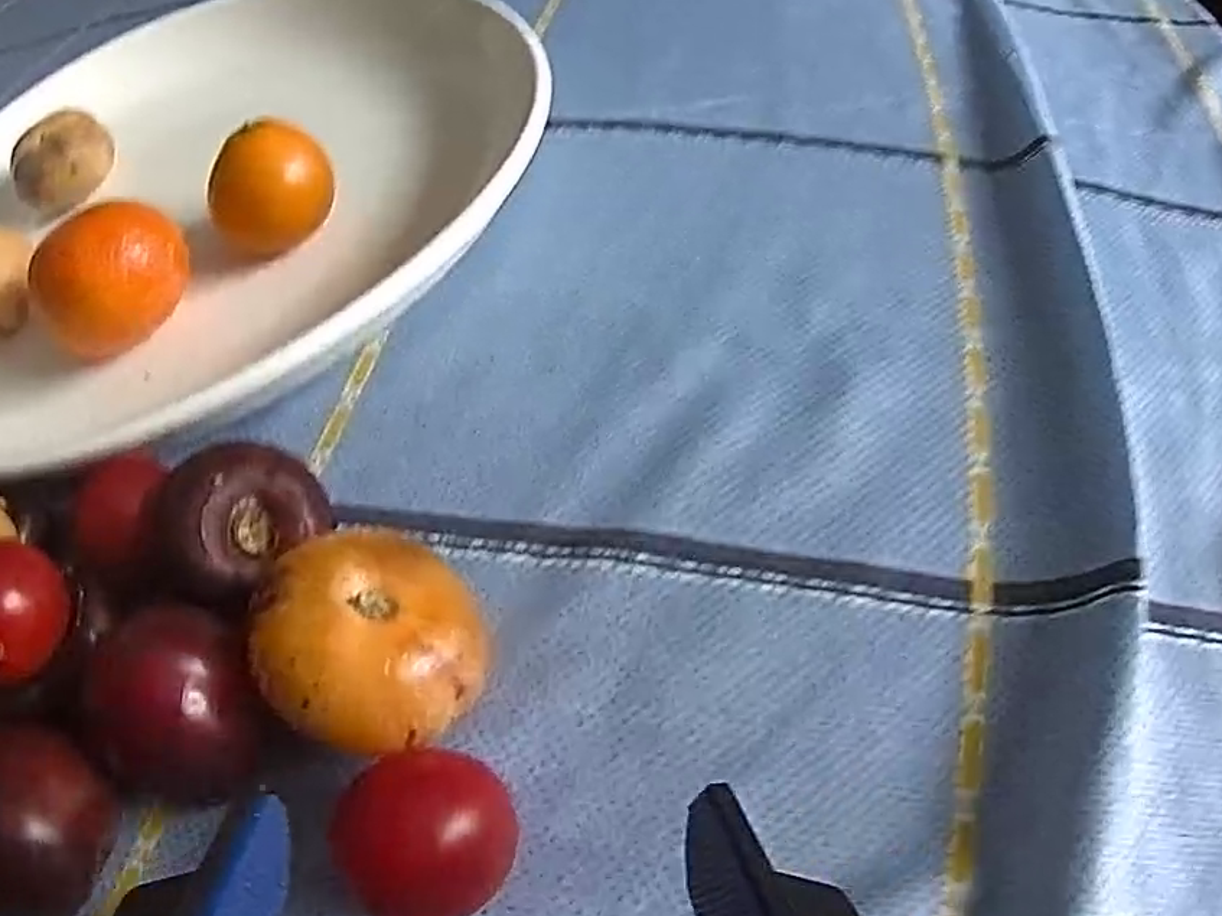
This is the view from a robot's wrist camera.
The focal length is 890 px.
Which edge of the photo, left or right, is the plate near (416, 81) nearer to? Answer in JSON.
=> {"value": "left"}
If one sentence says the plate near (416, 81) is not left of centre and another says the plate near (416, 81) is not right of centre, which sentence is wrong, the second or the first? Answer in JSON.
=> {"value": "the first"}
